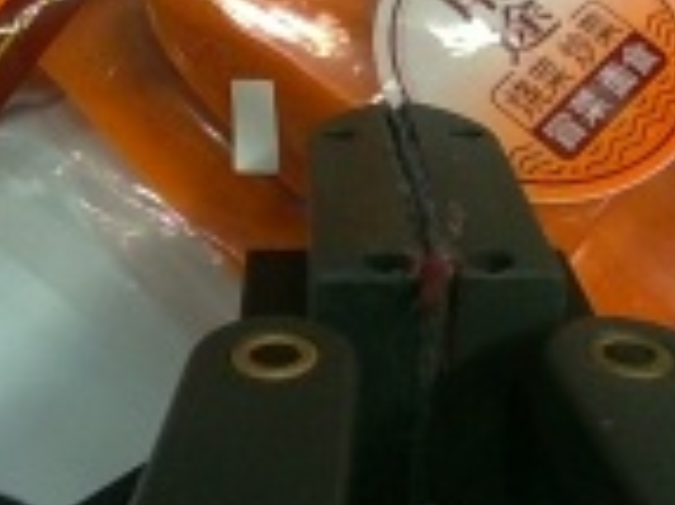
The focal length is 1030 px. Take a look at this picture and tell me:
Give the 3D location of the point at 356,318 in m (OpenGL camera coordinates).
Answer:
(0.001, -0.005, -0.079)

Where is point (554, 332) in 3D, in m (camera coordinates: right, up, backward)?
(0.016, -0.006, -0.076)

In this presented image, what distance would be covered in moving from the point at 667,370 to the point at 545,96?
0.043 meters

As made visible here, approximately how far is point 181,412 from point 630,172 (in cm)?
6.0

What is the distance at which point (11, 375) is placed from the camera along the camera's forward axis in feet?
0.367

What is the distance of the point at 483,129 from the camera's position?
0.099 m

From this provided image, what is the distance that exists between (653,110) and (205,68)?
4.8 cm

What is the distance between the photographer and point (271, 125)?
0.103 meters

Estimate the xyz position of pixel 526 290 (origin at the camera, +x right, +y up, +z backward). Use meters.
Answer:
(0.014, -0.003, -0.079)

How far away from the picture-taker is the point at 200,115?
107 mm

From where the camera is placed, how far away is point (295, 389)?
0.230ft

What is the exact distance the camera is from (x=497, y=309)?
0.258ft

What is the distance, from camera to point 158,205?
4.07 inches

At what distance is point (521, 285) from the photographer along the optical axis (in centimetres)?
7.8

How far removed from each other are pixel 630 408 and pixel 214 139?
0.176 feet

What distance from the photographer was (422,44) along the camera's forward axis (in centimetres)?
10.8

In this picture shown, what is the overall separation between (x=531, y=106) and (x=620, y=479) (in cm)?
5.2
